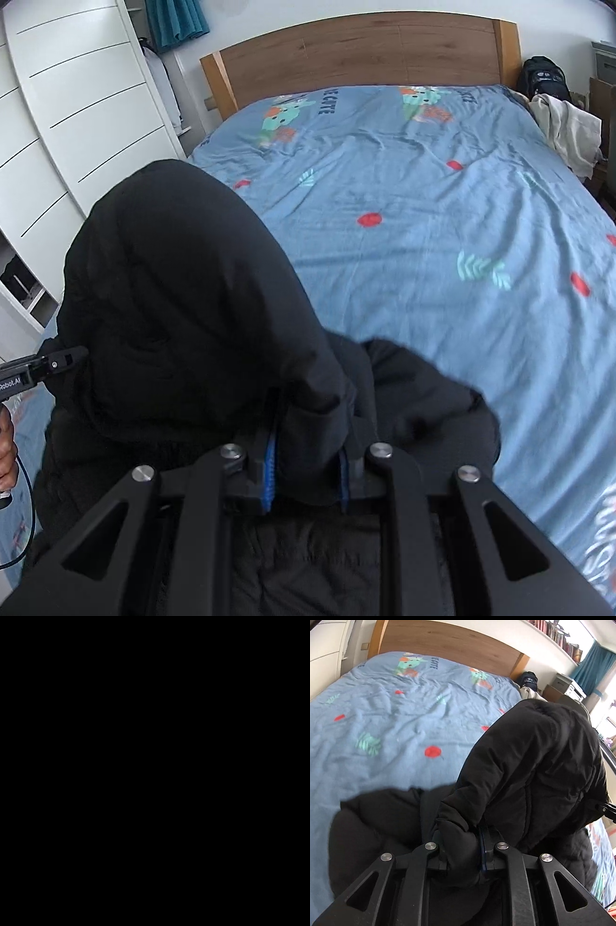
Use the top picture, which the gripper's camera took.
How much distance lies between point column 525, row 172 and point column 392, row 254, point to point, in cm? 48.8
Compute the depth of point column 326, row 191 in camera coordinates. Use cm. 57.8
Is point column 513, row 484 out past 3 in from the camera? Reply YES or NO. YES.
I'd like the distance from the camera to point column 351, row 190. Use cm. 55.8
